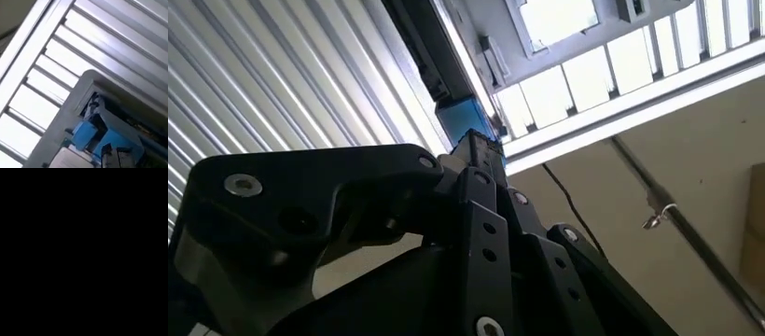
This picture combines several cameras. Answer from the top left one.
> how far away is the disk at (101,137) from the camera in this shot
(Unit: centimeters) Digits only.
19.0
> Pixel (143,165) is how far from the camera? (Unit: centimeters) Digits only.
19.0
> How far is pixel (76,7) from where the picture was taken? (Unit: centimeters) Digits only.
33.6
> Depth estimate for pixel (82,26), please. (Unit: centimeters) Digits only.
33.7
> what is distance of pixel (102,26) to the camera
(Unit: centimeters) Digits only.
33.6
> Pixel (3,108) vs pixel (122,139), which is nearer the lens?
pixel (122,139)
> Depth to pixel (39,114), please. (Unit: centimeters) Digits only.
34.6
